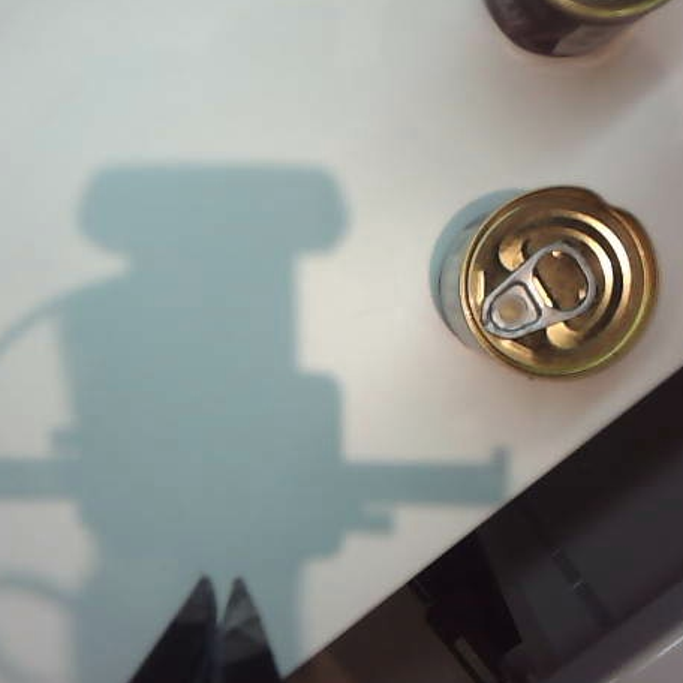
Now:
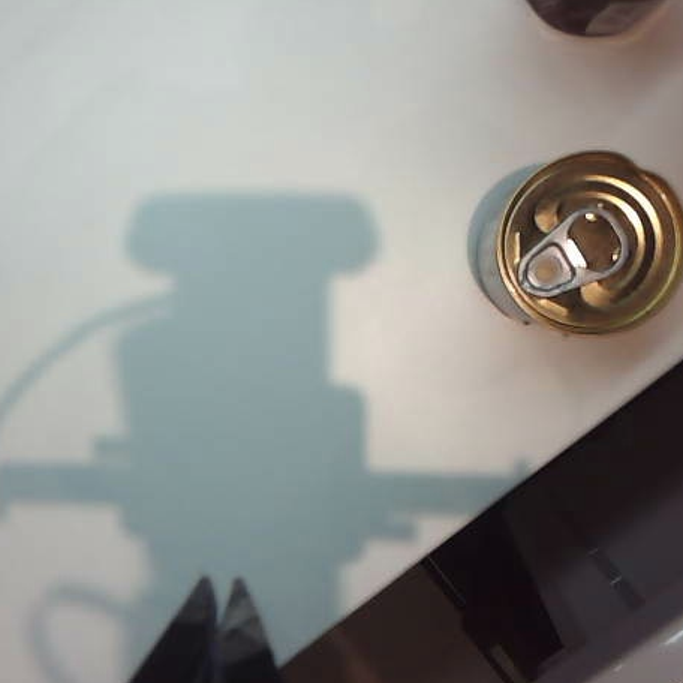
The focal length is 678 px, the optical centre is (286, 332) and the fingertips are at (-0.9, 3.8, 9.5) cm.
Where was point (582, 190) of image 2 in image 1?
[548, 226]
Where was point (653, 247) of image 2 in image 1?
[621, 286]
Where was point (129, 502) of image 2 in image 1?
[86, 495]
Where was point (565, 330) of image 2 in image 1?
[529, 373]
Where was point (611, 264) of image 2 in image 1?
[578, 303]
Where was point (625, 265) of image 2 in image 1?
[592, 305]
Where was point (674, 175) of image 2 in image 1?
[642, 212]
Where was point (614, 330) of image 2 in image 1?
[580, 373]
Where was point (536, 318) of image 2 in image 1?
[500, 360]
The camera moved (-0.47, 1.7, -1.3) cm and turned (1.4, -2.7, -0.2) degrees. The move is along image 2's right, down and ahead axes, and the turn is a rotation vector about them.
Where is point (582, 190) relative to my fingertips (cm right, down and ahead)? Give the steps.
In image 1: (548, 226)
Lens distortion: small
Without the rotation = (548, 226) rotated by (-1.4, 2.7, 0.2) degrees = (585, 242)
Shift in y = 242 - 190 = 52 px
Pixels from centre = 242 - 332 = -90 px
Depth = (focal length * move down - pixels from centre * move ahead) / shift = (678 * 1.7 - (-90) * (-1.3)) / 52 = (1152.6 - 117) / 52 = 1035.6 / 52 = 19.9 cm
Right of the camera = (x - centre x) * depth / focal length = (582 - 286) * 19.9 / 678 = 8.7 cm
Down from the camera = (y - centre y) * depth / focal length = (190 - 332) * 19.9 / 678 = -4.2 cm
Offset = (right, down, depth) - fingertips = (8.7, -4.2, 19.9) - (-0.9, 3.8, 9.5) = (9.6, -8.0, 10.4) cm
Would the fingertips close on that exact spot? no
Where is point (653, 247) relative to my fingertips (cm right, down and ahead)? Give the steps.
In image 1: (621, 286)
Lens distortion: small
Without the rotation = (621, 286) rotated by (-1.4, 2.7, 0.2) degrees = (661, 303)
Shift in y = 303 - 247 = 56 px
Pixels from centre = 303 - 332 = -29 px
Depth = (focal length * move down - pixels from centre * move ahead) / shift = (678 * 1.7 - (-29) * (-1.3)) / 56 = (1152.6 - 37.7) / 56 = 1114.9 / 56 = 19.9 cm
Right of the camera = (x - centre x) * depth / focal length = (653 - 286) * 19.9 / 678 = 10.8 cm
Down from the camera = (y - centre y) * depth / focal length = (247 - 332) * 19.9 / 678 = -2.5 cm
Offset = (right, down, depth) - fingertips = (10.8, -2.5, 19.9) - (-0.9, 3.8, 9.5) = (11.7, -6.3, 10.4) cm
Would the fingertips close on that exact spot? no
